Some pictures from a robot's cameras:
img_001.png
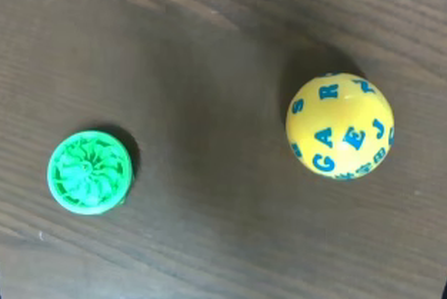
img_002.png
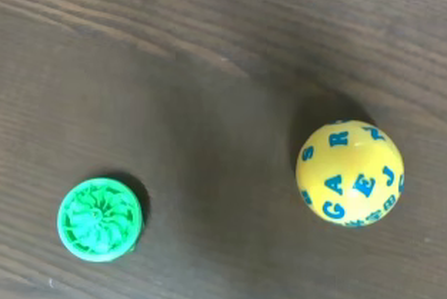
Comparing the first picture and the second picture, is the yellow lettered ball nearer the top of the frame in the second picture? no
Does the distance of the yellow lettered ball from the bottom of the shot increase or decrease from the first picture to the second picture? decrease
